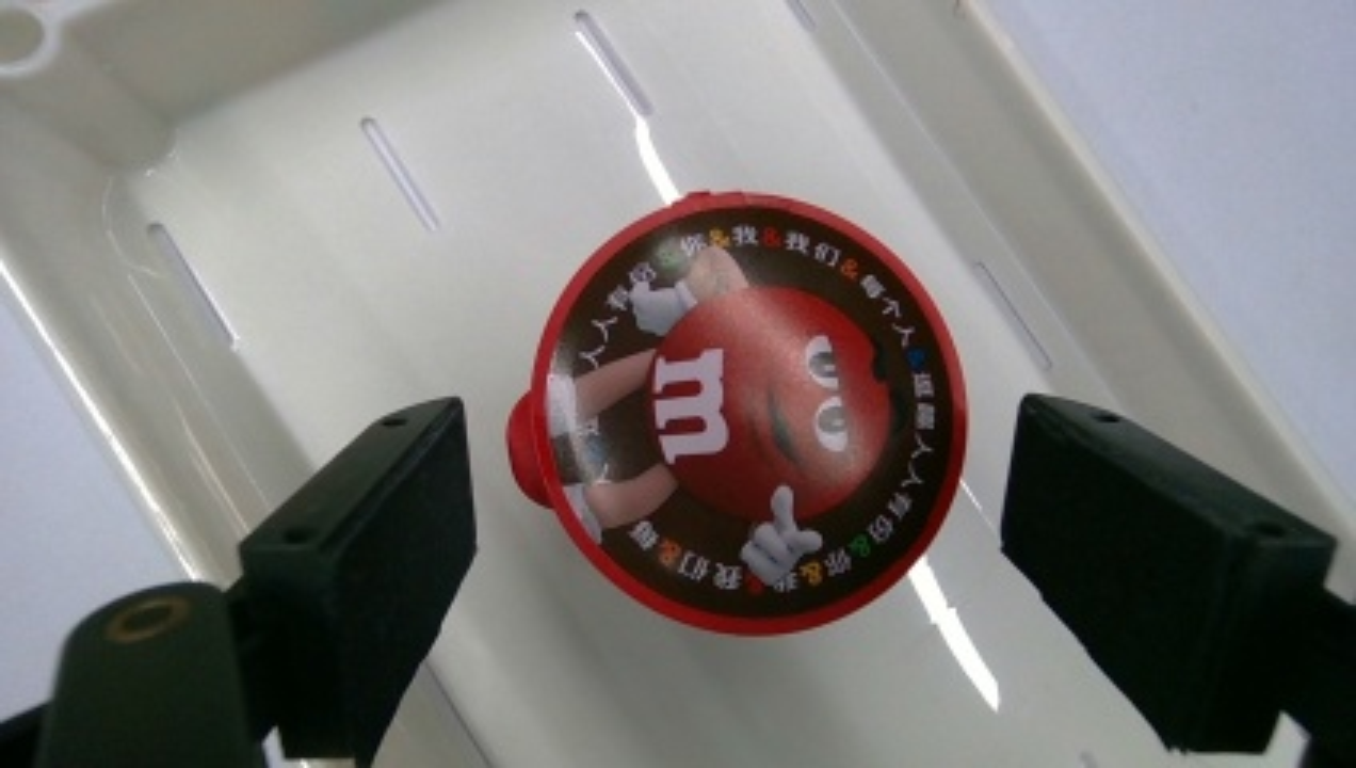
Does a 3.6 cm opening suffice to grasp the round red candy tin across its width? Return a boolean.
False
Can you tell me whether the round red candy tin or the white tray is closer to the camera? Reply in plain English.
The round red candy tin is closer to the camera.
